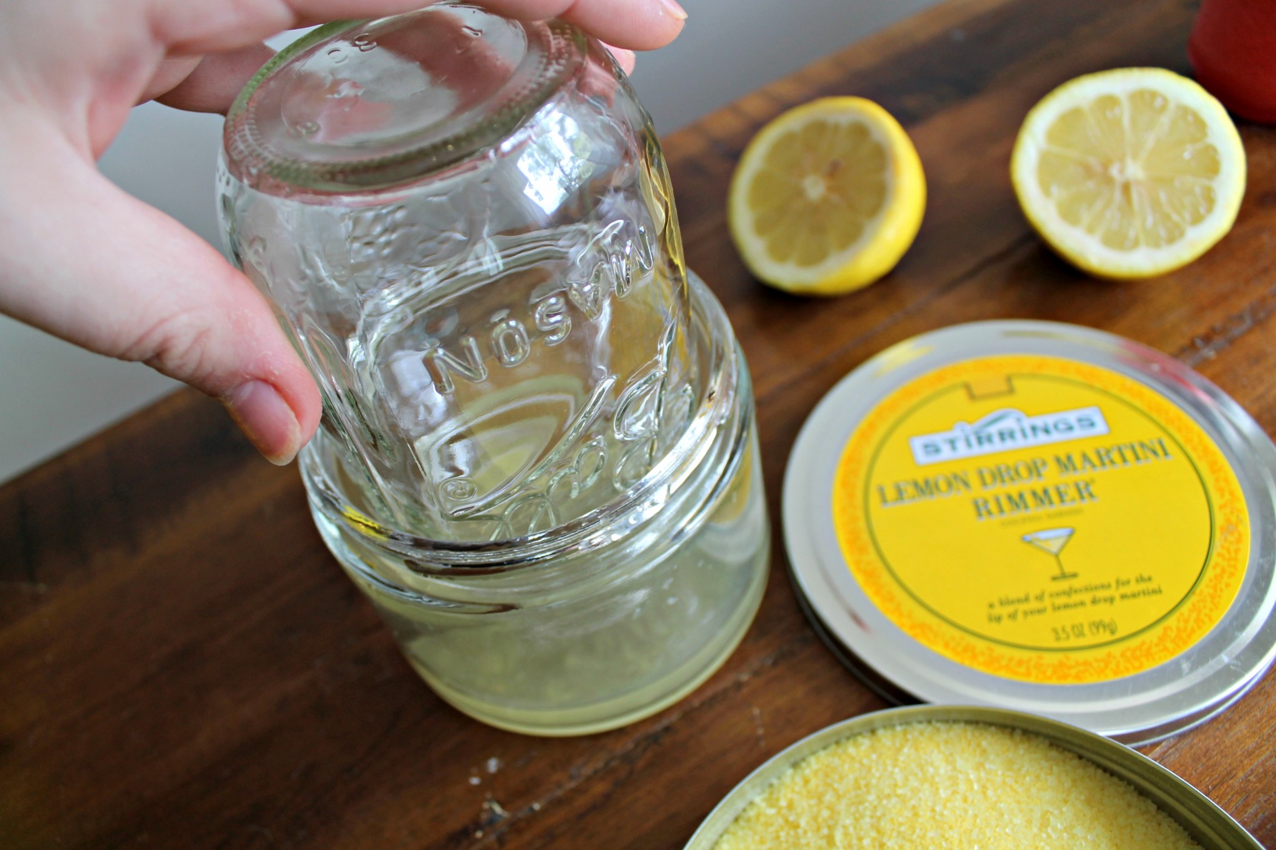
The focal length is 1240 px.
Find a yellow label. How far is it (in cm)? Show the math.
Location: (1040, 520)
Endpoints: (837, 478), (1247, 558)
Size in the image = sqrt((1247 - 837)^2 + (558 - 478)^2) = 418 px
Real size ≈ 9.4 cm
Depth = focal length * real size / size in the image = 1240 * 9.4 / 418 = 27.9 cm
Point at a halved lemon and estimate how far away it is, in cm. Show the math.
Location: (1128, 172)
Endpoints: (1011, 165), (1243, 177)
Size in the image = sqrt((1243 - 1011)^2 + (177 - 165)^2) = 232 px
Real size ≈ 6.0 cm
Depth = focal length * real size / size in the image = 1240 * 6.0 / 232 = 32.1 cm
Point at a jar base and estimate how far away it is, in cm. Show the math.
Location: (618, 705)
Endpoints: (457, 710), (761, 606)
Size in the image = sqrt((761 - 457)^2 + (710 - 606)^2) = 321 px
Real size ≈ 6.9 cm
Depth = focal length * real size / size in the image = 1240 * 6.9 / 321 = 26.7 cm
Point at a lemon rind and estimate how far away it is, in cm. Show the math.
Location: (1090, 243)
Endpoints: (1011, 175), (1243, 172)
Size in the image = sqrt((1243 - 1011)^2 + (175 - 172)^2) = 232 px
Real size ≈ 5.9 cm
Depth = focal length * real size / size in the image = 1240 * 5.9 / 232 = 31.5 cm
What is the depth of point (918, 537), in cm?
27.9
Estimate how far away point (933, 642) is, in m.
0.26
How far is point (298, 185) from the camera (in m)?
0.21
